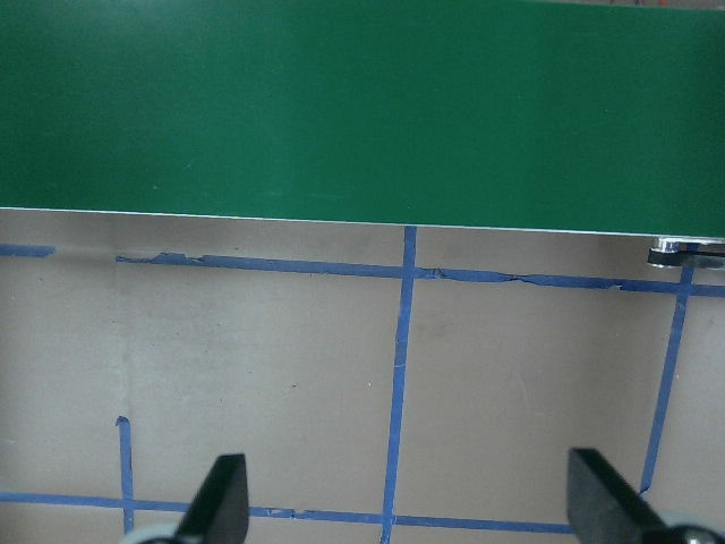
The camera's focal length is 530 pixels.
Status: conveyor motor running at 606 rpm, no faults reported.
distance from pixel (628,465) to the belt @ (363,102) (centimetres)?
40.3cm

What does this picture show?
It shows a robot gripper's view of a pale surface lined with blue tape, with a broad green surface along the top.

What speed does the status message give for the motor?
The motor is reported to be running at 606 rpm.

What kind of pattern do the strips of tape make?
A rough grid of lines

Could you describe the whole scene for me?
A wide, flat green surface stretches across the top of the view, above a pale greyish-beige surface marked with strips of blue tape. Two dark gripper fingers poke in from the bottom, and a small shiny metal part shows at the right, just under the green surface's edge.

